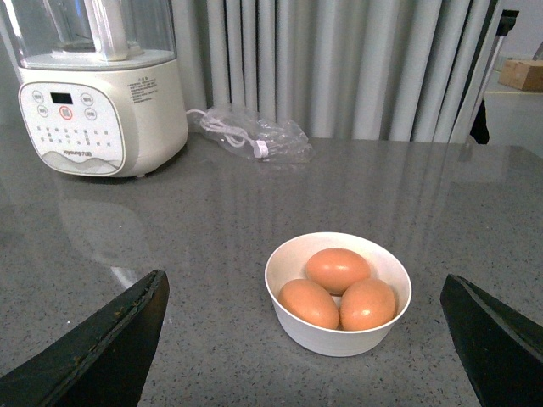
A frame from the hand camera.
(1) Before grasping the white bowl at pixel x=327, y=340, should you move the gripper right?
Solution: Yes
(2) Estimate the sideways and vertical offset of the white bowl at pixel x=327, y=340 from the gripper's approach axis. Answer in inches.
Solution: The gripper should go 1.2 inches right and 5.4 inches down.
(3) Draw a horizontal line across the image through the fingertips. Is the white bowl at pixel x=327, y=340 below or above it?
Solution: In the image, the white bowl at pixel x=327, y=340 is below the fingertips.
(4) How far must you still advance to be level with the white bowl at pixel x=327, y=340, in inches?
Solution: Around 3.5 inches to go.
